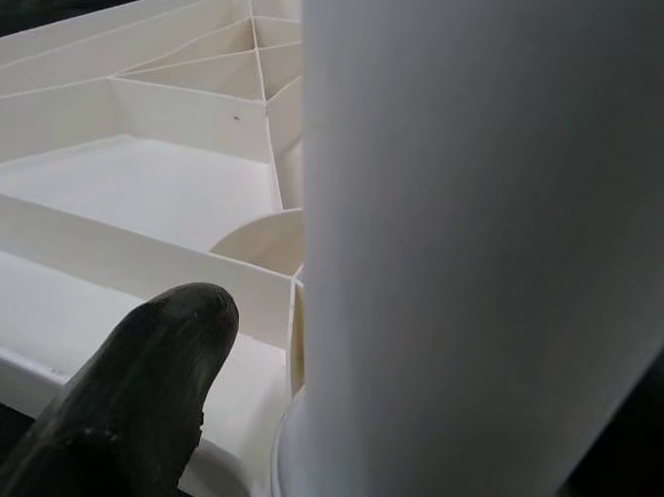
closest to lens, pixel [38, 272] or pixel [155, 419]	Pixel [155, 419]
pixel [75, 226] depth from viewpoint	157 millimeters
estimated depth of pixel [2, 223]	175 millimeters
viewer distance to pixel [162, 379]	64 millimeters
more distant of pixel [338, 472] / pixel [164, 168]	Pixel [164, 168]
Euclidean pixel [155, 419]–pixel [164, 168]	212 millimeters
